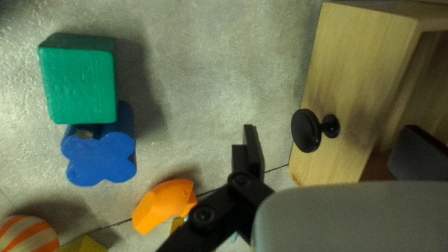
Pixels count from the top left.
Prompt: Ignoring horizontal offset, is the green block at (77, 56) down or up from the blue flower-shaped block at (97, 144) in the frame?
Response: up

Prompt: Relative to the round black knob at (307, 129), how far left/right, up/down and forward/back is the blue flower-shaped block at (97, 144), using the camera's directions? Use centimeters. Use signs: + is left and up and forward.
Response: (+12.4, -0.8, -3.1)

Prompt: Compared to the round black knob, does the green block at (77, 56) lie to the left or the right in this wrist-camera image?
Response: left

